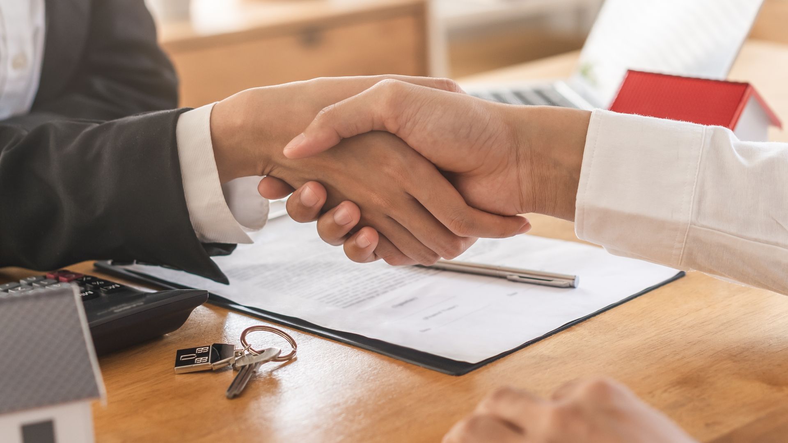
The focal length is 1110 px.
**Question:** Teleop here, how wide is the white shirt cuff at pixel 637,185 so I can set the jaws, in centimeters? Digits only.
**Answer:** 6.5

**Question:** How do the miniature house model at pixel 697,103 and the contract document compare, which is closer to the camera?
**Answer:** contract document

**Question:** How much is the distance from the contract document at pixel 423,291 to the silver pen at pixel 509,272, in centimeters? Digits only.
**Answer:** 5.3

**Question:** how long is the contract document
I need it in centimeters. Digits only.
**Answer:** 32.0

